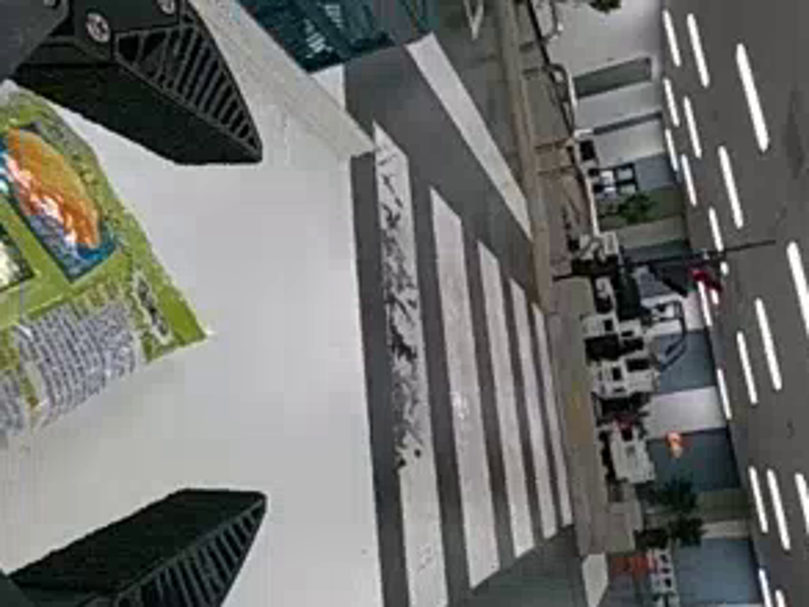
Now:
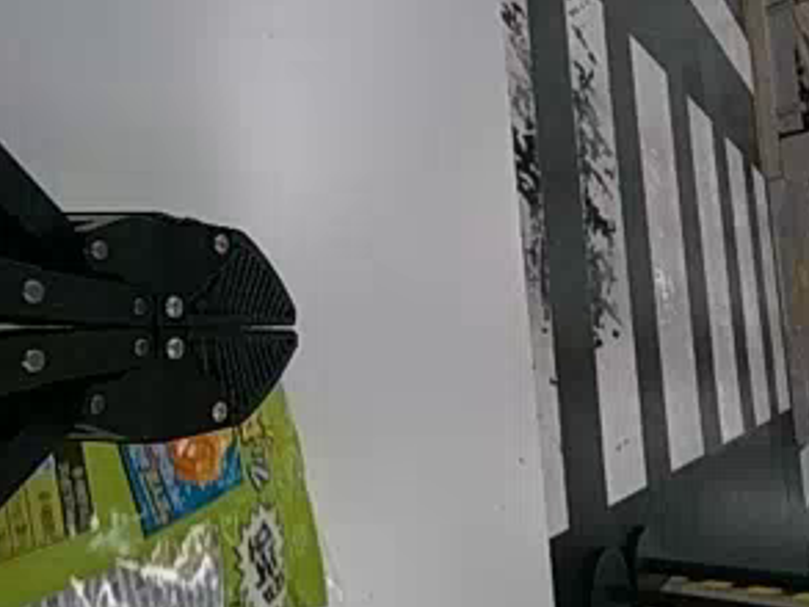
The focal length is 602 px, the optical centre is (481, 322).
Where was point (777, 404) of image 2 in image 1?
[561, 517]
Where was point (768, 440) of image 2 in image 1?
[555, 552]
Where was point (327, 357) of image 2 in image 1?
[230, 460]
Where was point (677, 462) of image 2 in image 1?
[476, 578]
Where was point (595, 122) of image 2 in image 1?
[400, 258]
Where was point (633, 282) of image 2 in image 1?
[434, 405]
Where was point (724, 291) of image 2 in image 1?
[513, 412]
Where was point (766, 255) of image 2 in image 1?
[546, 380]
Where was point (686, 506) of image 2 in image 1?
out of view
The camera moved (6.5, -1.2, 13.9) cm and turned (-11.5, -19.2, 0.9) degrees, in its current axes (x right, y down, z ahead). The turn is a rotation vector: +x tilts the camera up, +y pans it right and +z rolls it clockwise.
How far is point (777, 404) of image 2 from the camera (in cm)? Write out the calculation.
Match in image 1: (561, 517)
Lens distortion: small
Corrected for the turn = (561, 517) rotated by (11.5, 19.2, -0.9) degrees = (778, 400)
Parallax in y = 400 − 404 = -4 px, too small to triangulate
Depth by eye ≈ 518.7 cm
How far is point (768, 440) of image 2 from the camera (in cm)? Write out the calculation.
Match in image 1: (555, 552)
Lens distortion: small
Corrected for the turn = (555, 552) rotated by (11.5, 19.2, -0.9) degrees = (770, 434)
Parallax in y = 434 − 440 = -6 px, too small to triangulate
Depth by eye ≈ 477.4 cm
